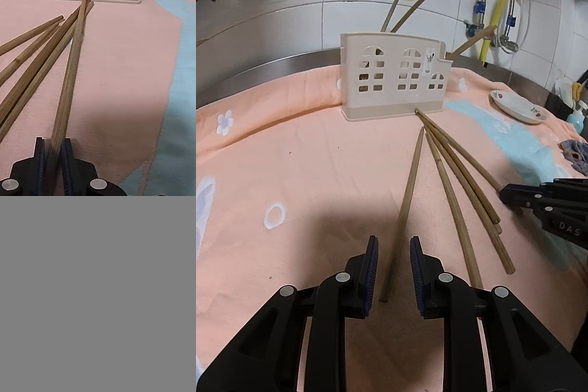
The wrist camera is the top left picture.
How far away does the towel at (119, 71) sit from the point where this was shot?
177 mm.
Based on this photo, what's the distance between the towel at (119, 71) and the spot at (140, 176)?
89 mm.
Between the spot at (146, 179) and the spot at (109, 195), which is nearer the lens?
The spot at (109, 195).
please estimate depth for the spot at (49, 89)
157 mm.
